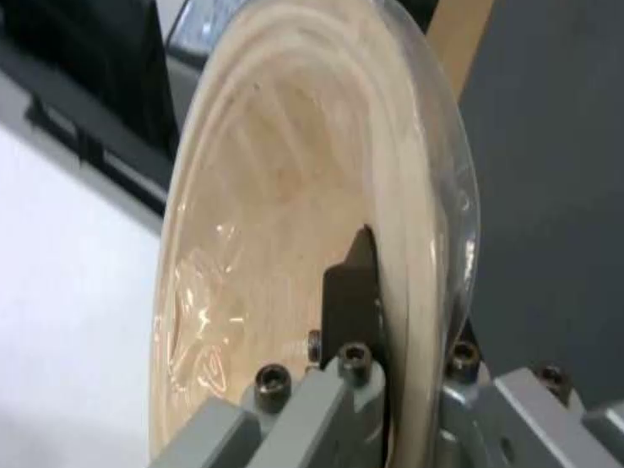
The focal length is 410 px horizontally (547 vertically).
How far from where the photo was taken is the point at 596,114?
244 millimetres

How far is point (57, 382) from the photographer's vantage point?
593mm

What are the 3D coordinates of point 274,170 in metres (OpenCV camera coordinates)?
(-0.016, -0.020, 0.180)

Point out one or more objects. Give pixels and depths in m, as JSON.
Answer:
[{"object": "bowl", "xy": [294, 206], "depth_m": 0.182}]

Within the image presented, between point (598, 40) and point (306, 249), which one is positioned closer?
point (306, 249)

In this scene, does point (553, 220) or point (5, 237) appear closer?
point (553, 220)

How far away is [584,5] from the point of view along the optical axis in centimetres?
30.3

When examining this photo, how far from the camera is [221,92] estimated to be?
0.17 m

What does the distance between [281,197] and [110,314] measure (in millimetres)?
519

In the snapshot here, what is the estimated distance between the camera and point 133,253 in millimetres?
620

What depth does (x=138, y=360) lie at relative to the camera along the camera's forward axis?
0.61 m

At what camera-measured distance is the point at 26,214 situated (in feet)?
1.96

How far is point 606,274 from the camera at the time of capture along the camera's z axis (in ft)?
0.63

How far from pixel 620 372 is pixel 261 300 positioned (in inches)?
6.27

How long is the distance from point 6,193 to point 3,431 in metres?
0.24

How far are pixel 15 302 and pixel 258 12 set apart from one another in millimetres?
596

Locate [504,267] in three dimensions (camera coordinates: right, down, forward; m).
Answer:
(0.128, 0.017, 0.263)

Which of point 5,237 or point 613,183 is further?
point 5,237
